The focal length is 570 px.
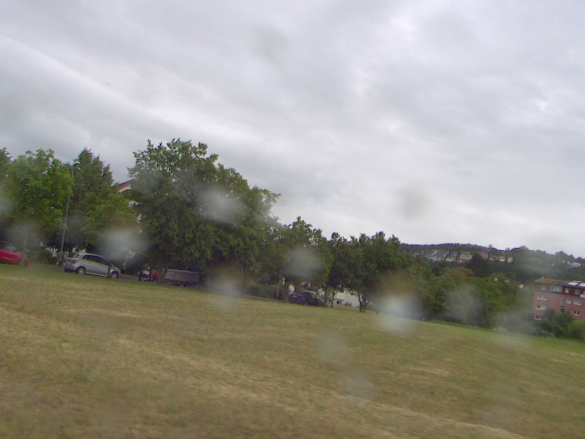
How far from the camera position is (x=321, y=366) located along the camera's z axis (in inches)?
393

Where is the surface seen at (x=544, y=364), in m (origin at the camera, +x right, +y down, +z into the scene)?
(7.97, 4.47, 18.55)

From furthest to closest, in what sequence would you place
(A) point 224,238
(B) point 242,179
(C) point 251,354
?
(B) point 242,179 → (A) point 224,238 → (C) point 251,354

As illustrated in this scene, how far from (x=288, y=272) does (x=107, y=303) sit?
32.5 meters

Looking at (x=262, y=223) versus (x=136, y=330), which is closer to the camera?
(x=136, y=330)

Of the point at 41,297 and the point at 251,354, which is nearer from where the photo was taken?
the point at 251,354

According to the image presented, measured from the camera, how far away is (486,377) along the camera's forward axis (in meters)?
12.7

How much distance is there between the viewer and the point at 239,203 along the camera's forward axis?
4424 centimetres

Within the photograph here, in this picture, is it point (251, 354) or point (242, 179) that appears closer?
point (251, 354)

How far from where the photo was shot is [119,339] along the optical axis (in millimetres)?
9004

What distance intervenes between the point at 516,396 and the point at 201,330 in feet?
21.7

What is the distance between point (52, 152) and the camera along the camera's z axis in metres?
34.0

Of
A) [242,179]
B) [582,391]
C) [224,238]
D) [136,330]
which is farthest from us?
[242,179]

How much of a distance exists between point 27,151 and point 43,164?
1.51m

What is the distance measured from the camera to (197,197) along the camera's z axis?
4142 cm

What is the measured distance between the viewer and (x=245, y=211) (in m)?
45.4

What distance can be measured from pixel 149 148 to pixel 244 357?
115 feet

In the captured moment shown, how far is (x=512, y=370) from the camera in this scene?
15533mm

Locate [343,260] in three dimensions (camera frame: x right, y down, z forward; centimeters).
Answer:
(496, 395, 5704)

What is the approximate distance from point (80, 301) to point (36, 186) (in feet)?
62.6

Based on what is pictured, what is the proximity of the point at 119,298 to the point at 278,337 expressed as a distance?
24.3ft

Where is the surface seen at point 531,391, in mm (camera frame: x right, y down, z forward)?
(4651, 3241, 11372)

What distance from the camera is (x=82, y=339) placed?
27.6 feet
